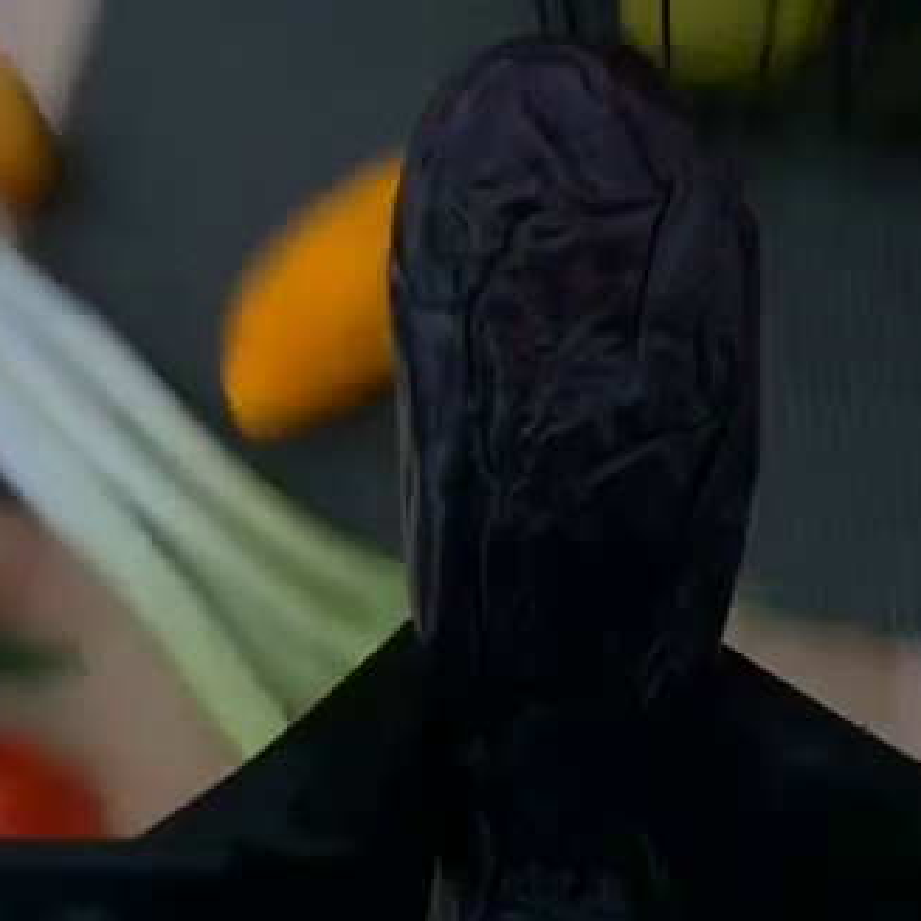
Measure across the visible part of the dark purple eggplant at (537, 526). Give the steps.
Real size ~ 3.2 cm
Endpoints: (406, 526), (744, 526)
Size in pixels = 744 - 406 = 338 px
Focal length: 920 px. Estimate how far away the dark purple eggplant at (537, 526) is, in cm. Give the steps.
Depth = focal length * real size / size in pixels = 920 * 3.2 / 338 = 8.7 cm
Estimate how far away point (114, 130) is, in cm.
38.1
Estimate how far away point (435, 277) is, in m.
0.081
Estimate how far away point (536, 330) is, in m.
0.080
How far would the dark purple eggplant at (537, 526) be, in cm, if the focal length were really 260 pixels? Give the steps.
Depth = focal length * real size / size in pixels = 260 * 3.2 / 338 = 2.5 cm
